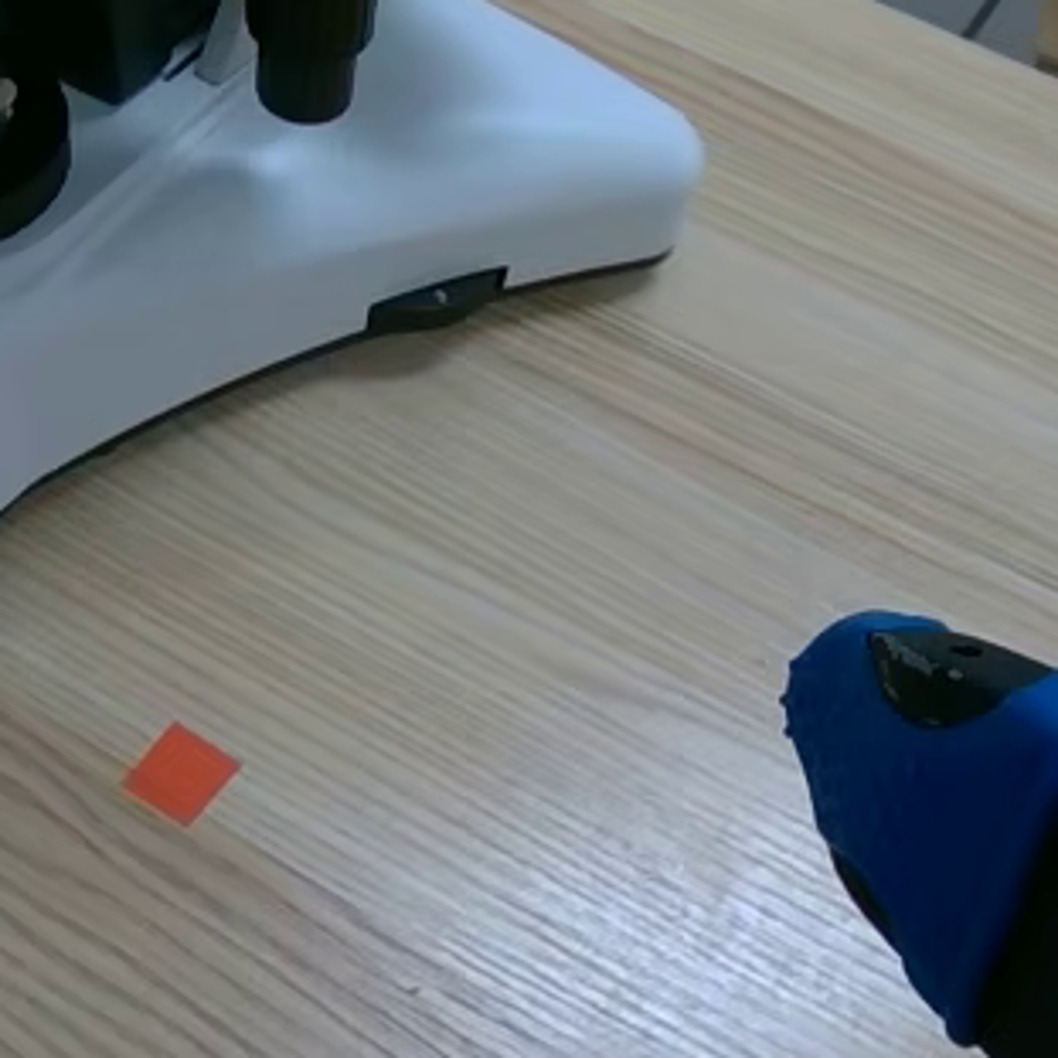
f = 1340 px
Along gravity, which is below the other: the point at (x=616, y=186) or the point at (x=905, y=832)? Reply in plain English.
Of the point at (x=616, y=186) and the point at (x=905, y=832), the point at (x=616, y=186) is lower.

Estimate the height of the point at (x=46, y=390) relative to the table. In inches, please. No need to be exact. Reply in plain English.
Relative to the table, the height of the point at (x=46, y=390) is 2 inches.

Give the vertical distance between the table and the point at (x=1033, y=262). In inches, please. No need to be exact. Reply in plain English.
Measured up from the table, the point at (x=1033, y=262) is at 0 inches.

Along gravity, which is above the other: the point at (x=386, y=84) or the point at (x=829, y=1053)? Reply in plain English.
Of the point at (x=386, y=84) and the point at (x=829, y=1053), the point at (x=386, y=84) is higher.

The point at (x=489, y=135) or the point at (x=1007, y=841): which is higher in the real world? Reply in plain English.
The one that's higher is the point at (x=1007, y=841).

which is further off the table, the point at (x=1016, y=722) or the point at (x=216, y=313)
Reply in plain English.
The one that's higher is the point at (x=1016, y=722).

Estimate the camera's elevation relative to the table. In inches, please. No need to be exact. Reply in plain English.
The camera is 11 inches above the table.

